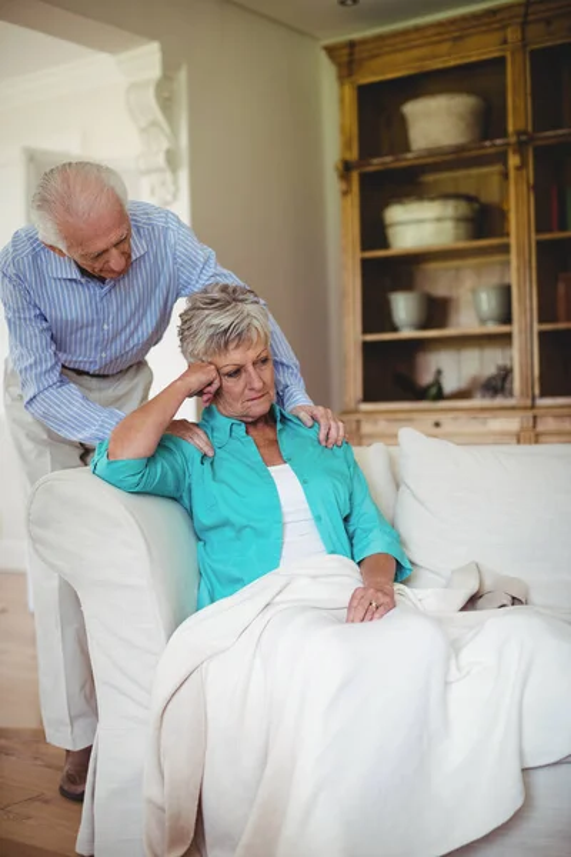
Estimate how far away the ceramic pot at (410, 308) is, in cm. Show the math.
Opposite edges: (407, 290), (407, 332)
Actual size ≈ 18.0 cm
Size in the image = 332 - 290 = 42 px
Focal length ≈ 970 px
Depth = focal length * actual size / size in the image = 970 * 18.0 / 42 = 415.7 cm
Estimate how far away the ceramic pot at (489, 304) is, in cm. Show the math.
Opposite edges: (493, 283), (493, 325)
Actual size ≈ 17.4 cm
Size in the image = 325 - 283 = 42 px
Depth = focal length * actual size / size in the image = 970 * 17.4 / 42 = 401.9 cm
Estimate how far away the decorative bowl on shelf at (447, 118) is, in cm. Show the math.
Opposite edges: (405, 121), (484, 112)
Actual size ≈ 33.4 cm
Size in the image = sqrt((484 - 405)^2 + (121 - 112)^2) = 80 px
Depth = focal length * actual size / size in the image = 970 * 33.4 / 80 = 405.0 cm
